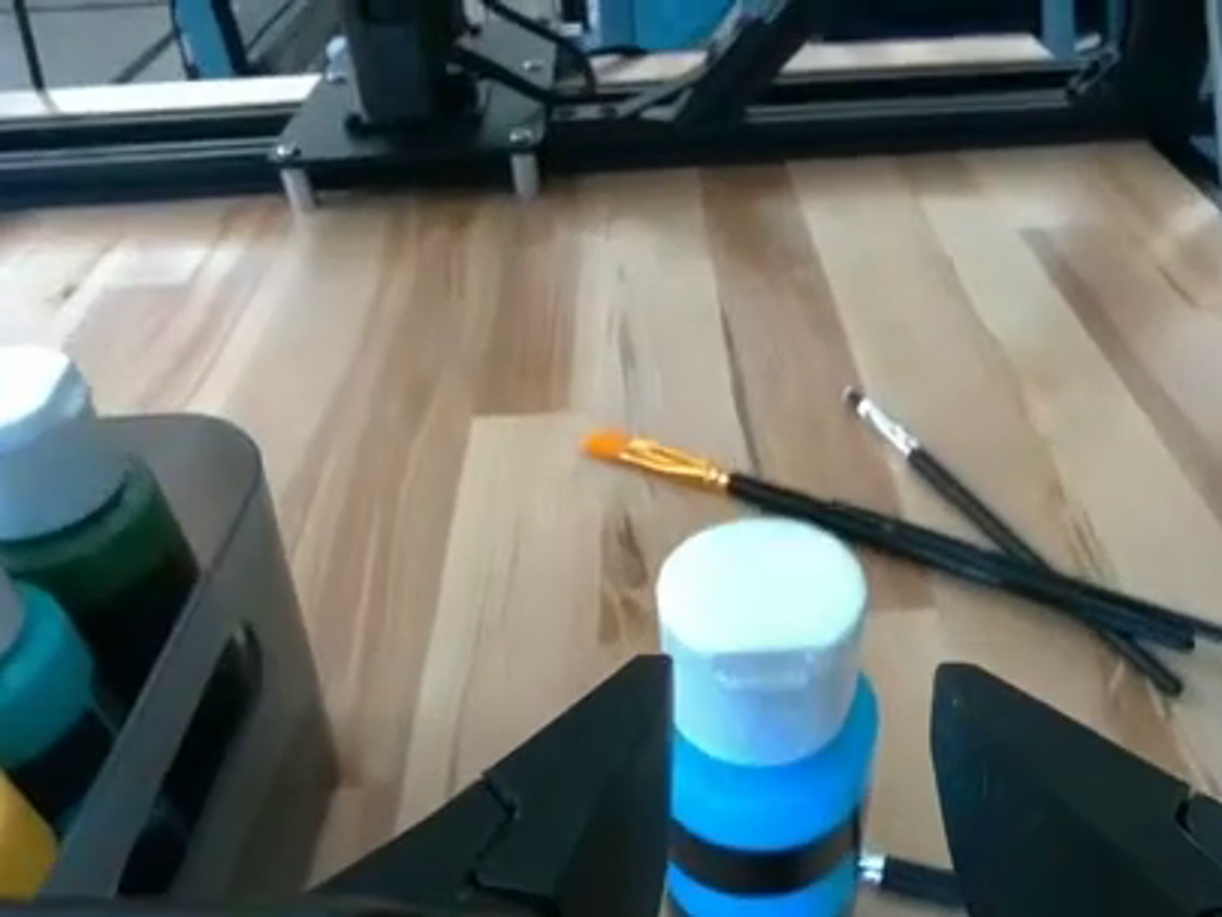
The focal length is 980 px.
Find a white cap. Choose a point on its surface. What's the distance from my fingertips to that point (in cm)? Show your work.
Where the fingertips would meet: pixel (809, 722), depth ≈ 11.0 cm
White cap: pixel (761, 583), depth ≈ 12.1 cm
Forward = object depth - fingertip depth = 12.1 - 11.0 = 1.1 cm
Right of the fingertips ≈ -0.5 cm
Down from the fingertips ≈ -1.5 cm
Total distance = √(forward² + right² + down²) = √(1.1² + (-0.5)² + (-1.5)²) = 1.9 cm
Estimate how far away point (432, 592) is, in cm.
26.2
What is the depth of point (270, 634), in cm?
17.8
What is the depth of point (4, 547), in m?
0.158
